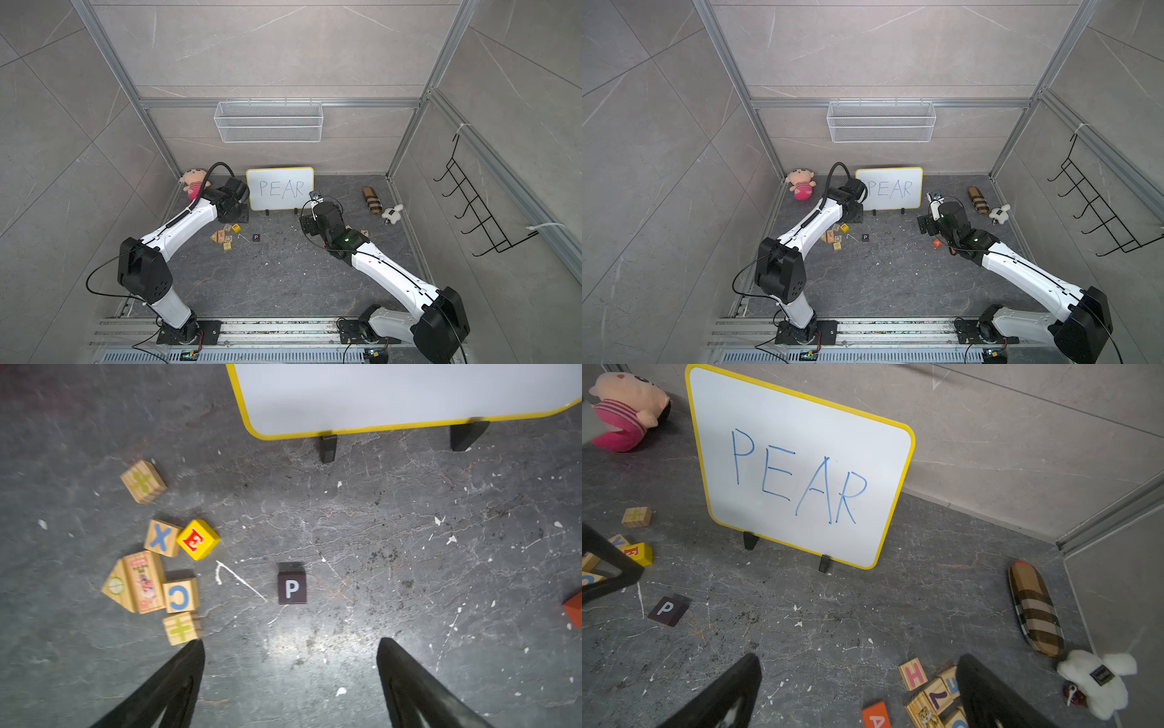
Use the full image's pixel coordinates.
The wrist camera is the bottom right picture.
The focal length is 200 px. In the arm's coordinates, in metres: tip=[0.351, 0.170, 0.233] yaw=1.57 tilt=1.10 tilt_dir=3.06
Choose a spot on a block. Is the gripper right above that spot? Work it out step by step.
Block: at (876, 717)
Where the gripper would land: (836, 690)
Gap right in the picture ≈ 0.052 m
Gap up in the picture ≈ -0.027 m
Picture right, in the arm's axes = (cos(yaw), sin(yaw)) = (cos(1.57), sin(1.57)) = (0.001, 1.000)
Picture up, in the arm's axes = (-sin(yaw), cos(yaw)) = (-1.000, 0.001)
Move = gap right * picture right + gap up * picture up = 0.052 * (0.001, 1.000) + (-0.027) * (-1.000, 0.001) = (0.027, 0.052) m
Goal = tip + move = (0.351, 0.170) + (0.027, 0.052) = (0.378, 0.222) m
Length of the move = sqrt(0.027^2 + 0.052^2) = 0.059 m
Lined up (within 0.02 m)? 0.059 >= 0.02, so no
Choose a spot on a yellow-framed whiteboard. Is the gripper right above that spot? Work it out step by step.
Yellow-framed whiteboard: at (802, 467)
Where the gripper would land: (836, 690)
Gap right in the picture ≈ -0.075 m
Gap up in the picture ≈ 0.236 m
Picture right, in the arm's axes = (cos(yaw), sin(yaw)) = (cos(1.57), sin(1.57)) = (0.001, 1.000)
Picture up, in the arm's axes = (-sin(yaw), cos(yaw)) = (-1.000, 0.001)
Move = gap right * picture right + gap up * picture up = -0.075 * (0.001, 1.000) + 0.236 * (-1.000, 0.001) = (-0.236, -0.075) m
Goal = tip + move = (0.351, 0.170) + (-0.236, -0.075) = (0.115, 0.095) m
Length of the move = sqrt((-0.236)^2 + (-0.075)^2) = 0.248 m
Lined up (within 0.02 m)? 0.248 >= 0.02, so no
